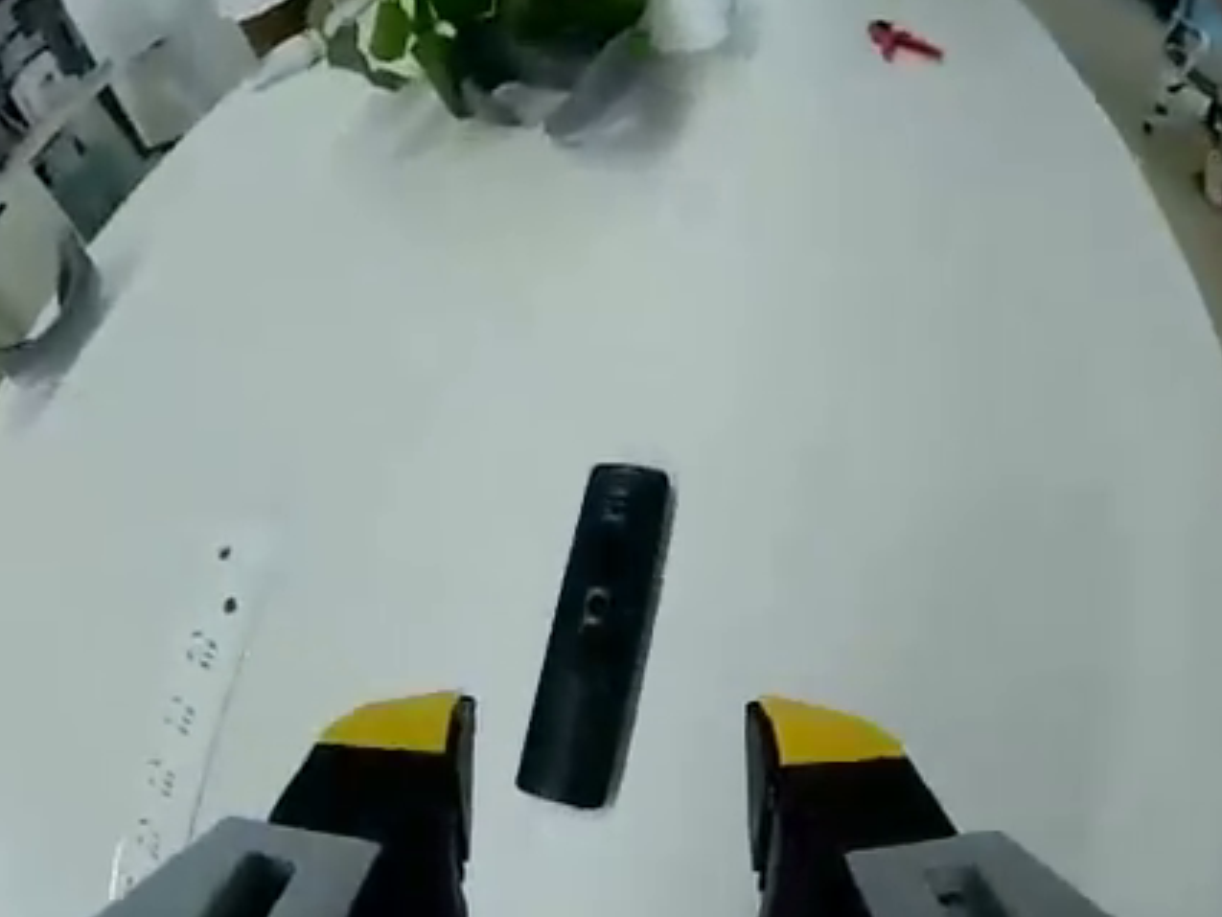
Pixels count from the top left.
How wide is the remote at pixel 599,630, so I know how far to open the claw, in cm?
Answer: Somewhere near 4.1 centimeters.
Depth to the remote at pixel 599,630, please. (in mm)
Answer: Looks like 237 millimeters.
